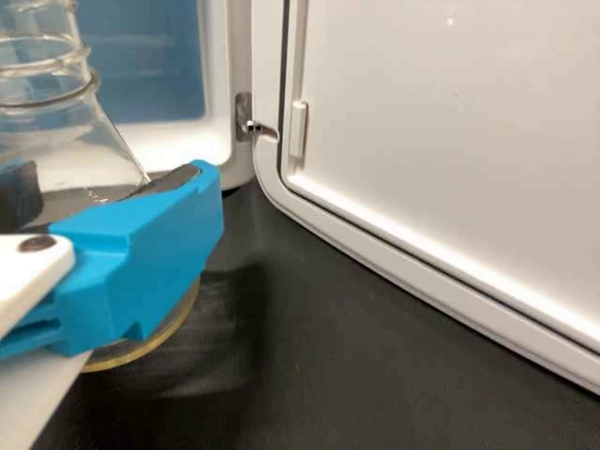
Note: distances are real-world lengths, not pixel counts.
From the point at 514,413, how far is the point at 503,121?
12.6 centimetres

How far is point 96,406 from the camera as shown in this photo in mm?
174

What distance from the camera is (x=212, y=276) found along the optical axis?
23.9 cm

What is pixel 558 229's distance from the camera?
0.554 feet

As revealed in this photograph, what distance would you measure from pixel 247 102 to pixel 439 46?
136mm

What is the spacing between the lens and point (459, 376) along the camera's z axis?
19.4 cm

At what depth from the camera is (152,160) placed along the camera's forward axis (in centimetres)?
29.4

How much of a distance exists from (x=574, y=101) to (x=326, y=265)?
0.149 m

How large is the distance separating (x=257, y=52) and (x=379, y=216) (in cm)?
12.2

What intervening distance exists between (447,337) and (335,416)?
0.076m

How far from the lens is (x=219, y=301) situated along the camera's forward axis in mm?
224

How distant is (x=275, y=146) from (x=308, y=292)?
9.8 centimetres

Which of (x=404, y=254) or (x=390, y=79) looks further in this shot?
(x=404, y=254)

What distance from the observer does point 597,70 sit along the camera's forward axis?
0.460 ft

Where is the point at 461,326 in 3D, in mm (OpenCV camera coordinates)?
(88, 54, 219)

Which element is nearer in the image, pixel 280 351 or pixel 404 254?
pixel 280 351

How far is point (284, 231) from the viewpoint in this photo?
0.277 metres

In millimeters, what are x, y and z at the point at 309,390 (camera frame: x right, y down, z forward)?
(6, 74, 184)

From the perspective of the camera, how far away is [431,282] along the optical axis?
219 millimetres

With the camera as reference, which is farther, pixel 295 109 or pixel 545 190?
pixel 295 109

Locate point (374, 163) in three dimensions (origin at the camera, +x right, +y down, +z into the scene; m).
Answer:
(0.042, -0.034, 0.220)

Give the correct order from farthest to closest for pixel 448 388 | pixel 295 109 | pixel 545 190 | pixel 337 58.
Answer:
1. pixel 295 109
2. pixel 337 58
3. pixel 448 388
4. pixel 545 190

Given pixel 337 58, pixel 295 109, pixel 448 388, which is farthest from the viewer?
pixel 295 109
